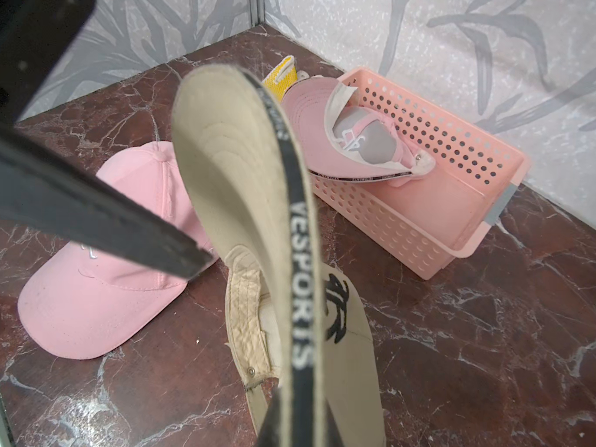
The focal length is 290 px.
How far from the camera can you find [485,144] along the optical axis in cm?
42.8

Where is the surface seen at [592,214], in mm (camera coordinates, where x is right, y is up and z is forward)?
(467, 12, 466)

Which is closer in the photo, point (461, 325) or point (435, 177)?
point (461, 325)

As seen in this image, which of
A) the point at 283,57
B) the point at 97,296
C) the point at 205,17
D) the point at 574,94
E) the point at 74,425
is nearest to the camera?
the point at 74,425

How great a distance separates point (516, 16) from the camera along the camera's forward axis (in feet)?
1.385

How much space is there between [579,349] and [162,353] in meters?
0.492

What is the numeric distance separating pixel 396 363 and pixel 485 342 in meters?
0.114

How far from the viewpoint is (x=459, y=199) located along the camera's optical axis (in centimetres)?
45.7

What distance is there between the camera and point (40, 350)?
32.4cm

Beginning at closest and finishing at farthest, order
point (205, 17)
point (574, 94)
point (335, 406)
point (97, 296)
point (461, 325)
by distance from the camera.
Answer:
1. point (335, 406)
2. point (97, 296)
3. point (461, 325)
4. point (574, 94)
5. point (205, 17)

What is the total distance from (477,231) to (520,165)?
0.135 meters

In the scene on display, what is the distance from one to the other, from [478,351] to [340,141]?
11.93 inches

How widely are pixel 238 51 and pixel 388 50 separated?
33.0cm

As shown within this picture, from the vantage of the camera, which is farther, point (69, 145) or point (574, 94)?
point (69, 145)

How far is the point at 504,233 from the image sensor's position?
433 mm

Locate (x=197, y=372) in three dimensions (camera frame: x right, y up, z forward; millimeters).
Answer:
(-111, -154, 319)

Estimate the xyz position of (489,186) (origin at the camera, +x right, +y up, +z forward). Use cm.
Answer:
(29.4, 5.2, 45.2)

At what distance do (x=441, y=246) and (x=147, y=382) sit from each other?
34.8cm

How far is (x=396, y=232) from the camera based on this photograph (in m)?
0.366

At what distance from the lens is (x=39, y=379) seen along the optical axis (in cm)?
30.9

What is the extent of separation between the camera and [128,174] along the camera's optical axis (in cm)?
31.3

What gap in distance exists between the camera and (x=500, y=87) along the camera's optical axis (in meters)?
0.477
